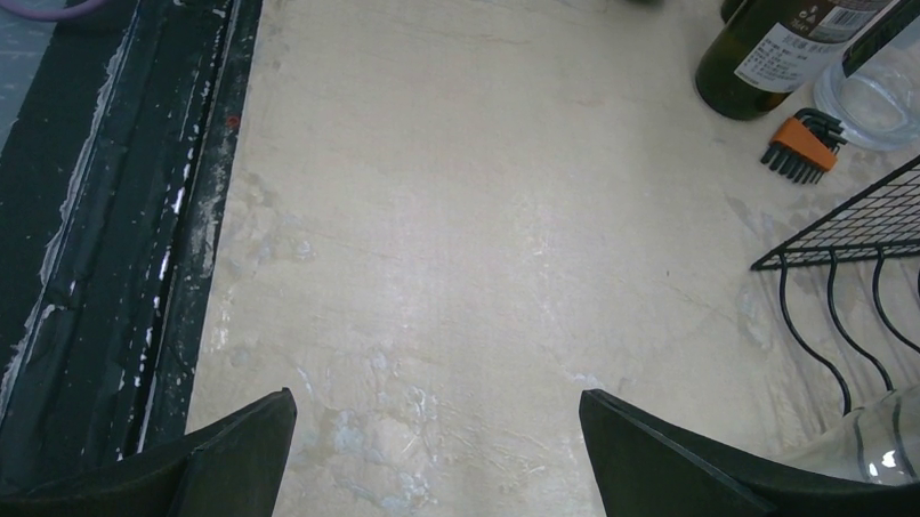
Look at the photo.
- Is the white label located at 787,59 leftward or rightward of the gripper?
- Right
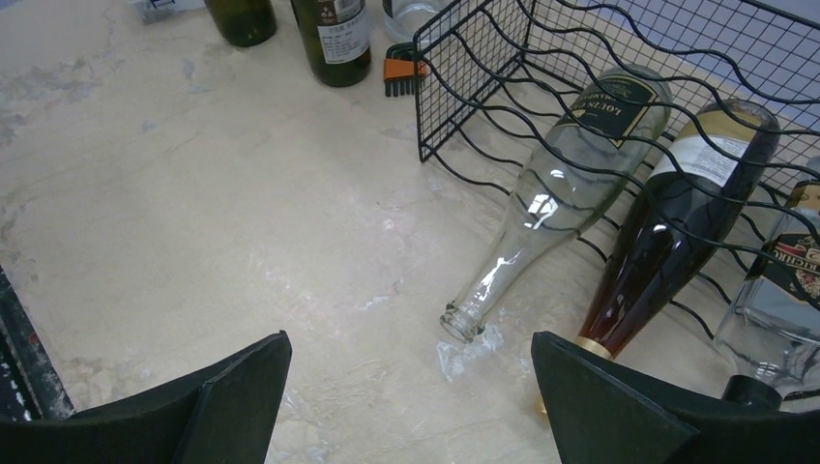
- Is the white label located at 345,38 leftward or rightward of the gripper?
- Left
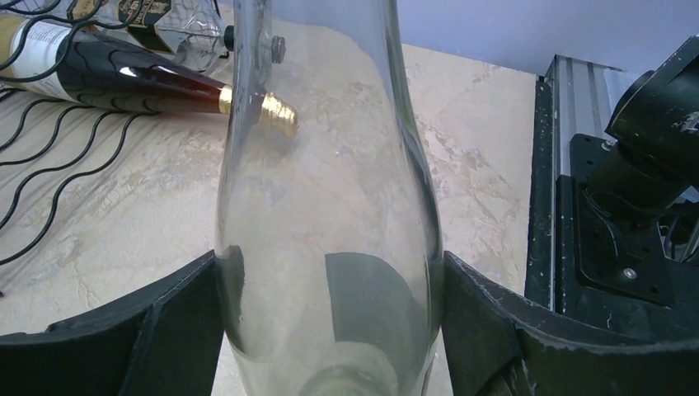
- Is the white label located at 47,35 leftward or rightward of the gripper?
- Left
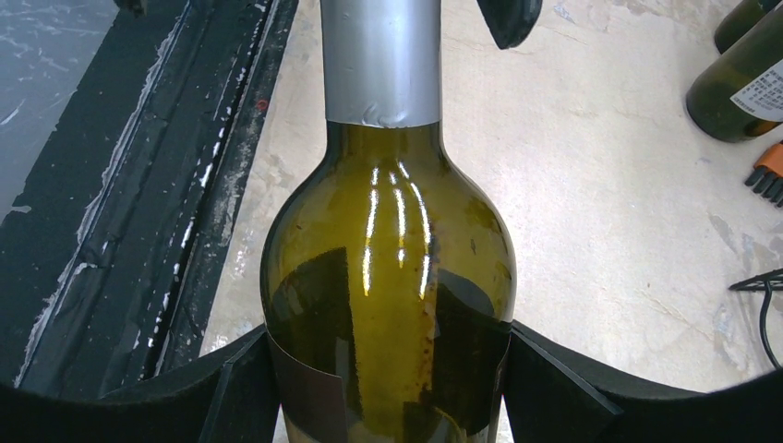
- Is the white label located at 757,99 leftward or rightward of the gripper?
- Right
